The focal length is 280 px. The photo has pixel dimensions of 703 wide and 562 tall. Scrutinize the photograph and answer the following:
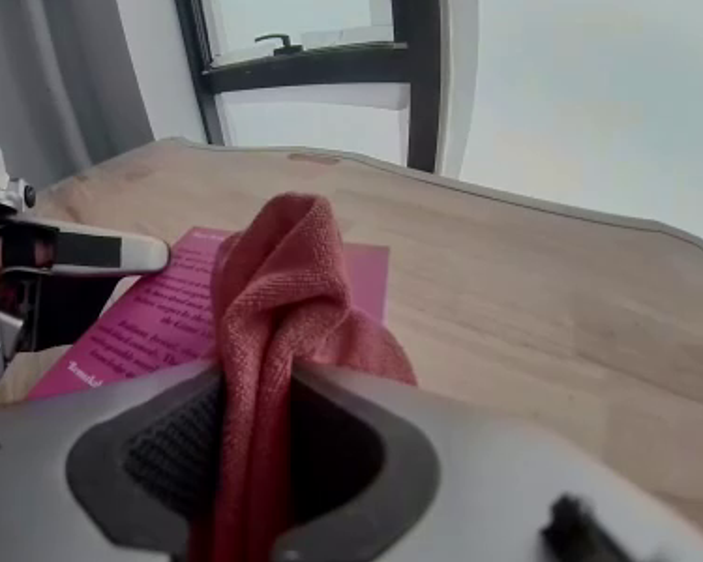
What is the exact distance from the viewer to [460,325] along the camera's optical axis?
0.234 metres

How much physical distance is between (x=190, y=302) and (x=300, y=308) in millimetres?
90

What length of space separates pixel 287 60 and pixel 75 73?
47.23 inches

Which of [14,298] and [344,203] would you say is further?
[344,203]

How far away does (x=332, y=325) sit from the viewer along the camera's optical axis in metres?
0.103

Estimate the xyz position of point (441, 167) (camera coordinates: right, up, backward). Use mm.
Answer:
(260, 299, -767)

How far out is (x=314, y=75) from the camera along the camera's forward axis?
729mm

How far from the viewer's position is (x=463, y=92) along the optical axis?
2.096 ft

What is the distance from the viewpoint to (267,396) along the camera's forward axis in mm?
88

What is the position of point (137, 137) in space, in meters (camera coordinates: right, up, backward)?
(-0.891, 0.599, -0.871)

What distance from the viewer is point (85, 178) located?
1.690 ft

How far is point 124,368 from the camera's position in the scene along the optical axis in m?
0.114

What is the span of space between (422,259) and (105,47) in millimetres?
1379

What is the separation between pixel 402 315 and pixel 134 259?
0.203 m

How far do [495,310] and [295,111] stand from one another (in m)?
0.936

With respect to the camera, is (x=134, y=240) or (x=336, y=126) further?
(x=336, y=126)

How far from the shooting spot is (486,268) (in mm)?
282

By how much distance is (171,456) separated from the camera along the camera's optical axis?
0.063 m

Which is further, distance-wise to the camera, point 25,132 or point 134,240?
point 25,132

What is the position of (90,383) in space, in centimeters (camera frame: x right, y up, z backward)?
(-13.2, -6.5, -11.1)

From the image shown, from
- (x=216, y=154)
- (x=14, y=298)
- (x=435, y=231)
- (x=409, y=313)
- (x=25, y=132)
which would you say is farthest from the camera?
(x=25, y=132)

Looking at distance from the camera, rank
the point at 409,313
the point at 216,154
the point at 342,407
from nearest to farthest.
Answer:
the point at 342,407 → the point at 409,313 → the point at 216,154

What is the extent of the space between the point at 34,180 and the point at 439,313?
211.4cm
